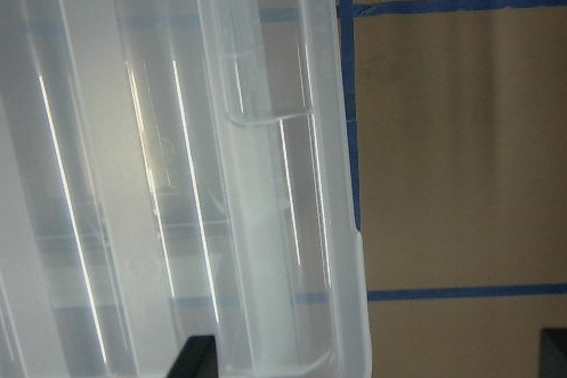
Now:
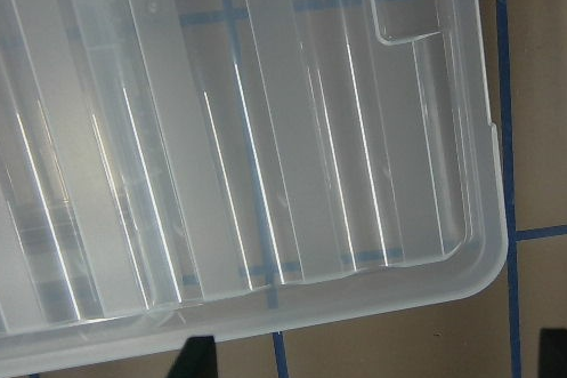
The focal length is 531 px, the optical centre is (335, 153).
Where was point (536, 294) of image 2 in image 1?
out of view
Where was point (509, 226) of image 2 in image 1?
out of view
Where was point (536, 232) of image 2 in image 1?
out of view
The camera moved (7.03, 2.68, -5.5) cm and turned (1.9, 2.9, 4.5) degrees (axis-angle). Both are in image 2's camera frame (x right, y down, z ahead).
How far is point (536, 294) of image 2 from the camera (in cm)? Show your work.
In image 1: out of view, so can't triangulate
Depth ≈ 53.6 cm
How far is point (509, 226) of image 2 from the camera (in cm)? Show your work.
In image 1: out of view, so can't triangulate
Depth ≈ 51.9 cm
